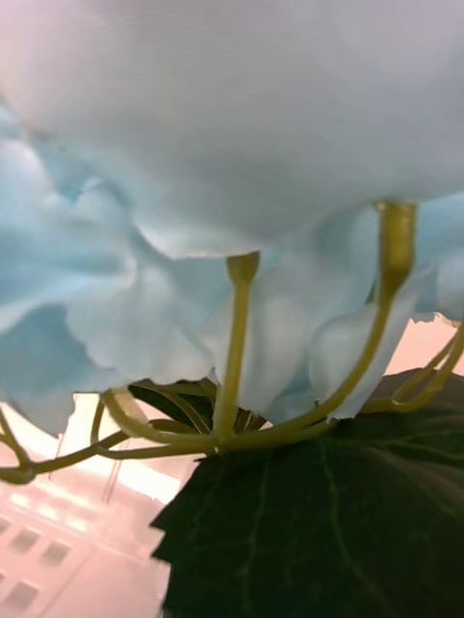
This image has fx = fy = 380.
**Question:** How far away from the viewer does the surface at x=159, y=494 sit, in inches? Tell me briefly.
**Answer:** Somewhere near 11.6 inches.

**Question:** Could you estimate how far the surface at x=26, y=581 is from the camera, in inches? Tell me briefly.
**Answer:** I'd estimate 9.9 inches.

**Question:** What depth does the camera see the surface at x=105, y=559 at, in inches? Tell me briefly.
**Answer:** About 11.2 inches.

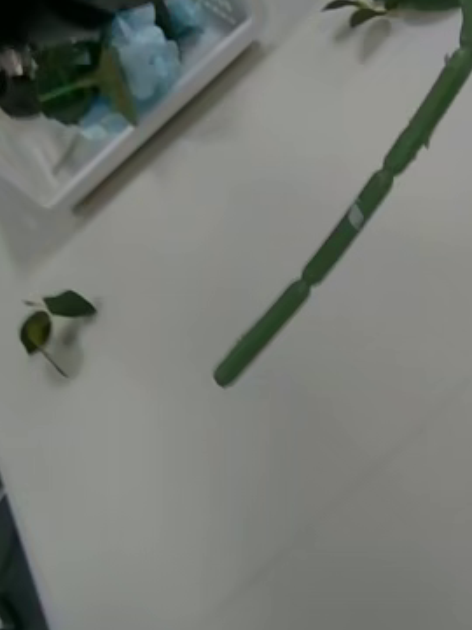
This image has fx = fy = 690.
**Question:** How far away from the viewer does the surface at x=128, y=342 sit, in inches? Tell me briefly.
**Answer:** Somewhere near 26.8 inches.

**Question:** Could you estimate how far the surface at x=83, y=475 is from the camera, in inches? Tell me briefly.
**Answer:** I'd estimate 24.7 inches.

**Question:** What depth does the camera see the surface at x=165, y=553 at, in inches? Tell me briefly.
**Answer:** About 21.2 inches.

